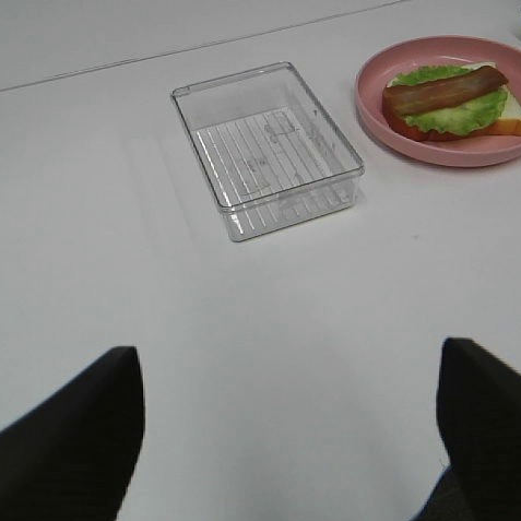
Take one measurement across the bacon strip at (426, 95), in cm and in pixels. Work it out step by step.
Actual size ~ 12.8 cm
Edges: (383, 105), (506, 77)
Apparent size = sqrt((506 - 383)**2 + (105 - 77)**2) = 126 px
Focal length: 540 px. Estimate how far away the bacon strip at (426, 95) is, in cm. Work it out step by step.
Distance from the camera = focal length * actual size / apparent size = 540 * 12.8 / 126 = 54.9 cm
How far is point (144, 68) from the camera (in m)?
0.67
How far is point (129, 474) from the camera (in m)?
0.11
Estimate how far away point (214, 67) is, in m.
0.67
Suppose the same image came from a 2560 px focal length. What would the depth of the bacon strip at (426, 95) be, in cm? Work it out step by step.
Distance from the camera = focal length * actual size / apparent size = 2560 * 12.8 / 126 = 260.1 cm
